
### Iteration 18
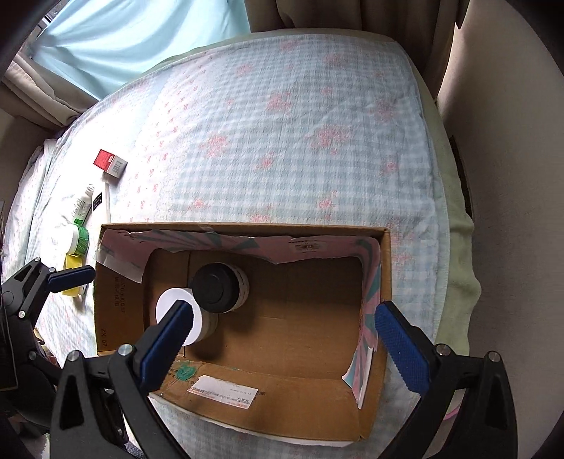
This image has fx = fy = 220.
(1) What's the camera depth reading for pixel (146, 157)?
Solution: 34.4 cm
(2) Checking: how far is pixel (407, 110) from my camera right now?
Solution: 25.1 cm

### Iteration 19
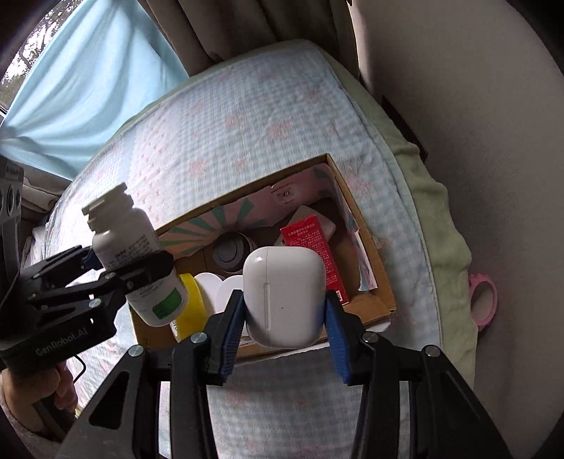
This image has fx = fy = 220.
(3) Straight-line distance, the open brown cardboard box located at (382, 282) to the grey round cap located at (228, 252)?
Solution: 18.7 cm
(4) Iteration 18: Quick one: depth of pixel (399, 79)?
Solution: 26.3 cm
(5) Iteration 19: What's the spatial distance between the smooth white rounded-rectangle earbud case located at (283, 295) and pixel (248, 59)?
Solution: 62.6 cm
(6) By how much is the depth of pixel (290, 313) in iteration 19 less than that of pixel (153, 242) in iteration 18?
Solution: 12.8 cm
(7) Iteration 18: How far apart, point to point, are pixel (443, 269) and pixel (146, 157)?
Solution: 52.1 cm
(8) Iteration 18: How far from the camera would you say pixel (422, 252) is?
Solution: 21.1 cm
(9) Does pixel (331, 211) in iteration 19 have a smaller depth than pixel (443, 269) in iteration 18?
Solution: no
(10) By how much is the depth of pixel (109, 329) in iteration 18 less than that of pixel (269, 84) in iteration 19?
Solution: 18.9 cm
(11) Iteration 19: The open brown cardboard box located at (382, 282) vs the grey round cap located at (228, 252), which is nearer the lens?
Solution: the open brown cardboard box
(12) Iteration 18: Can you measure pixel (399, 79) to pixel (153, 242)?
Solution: 47.0 cm
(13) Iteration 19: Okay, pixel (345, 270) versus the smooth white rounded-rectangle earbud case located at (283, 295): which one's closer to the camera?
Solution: the smooth white rounded-rectangle earbud case located at (283, 295)
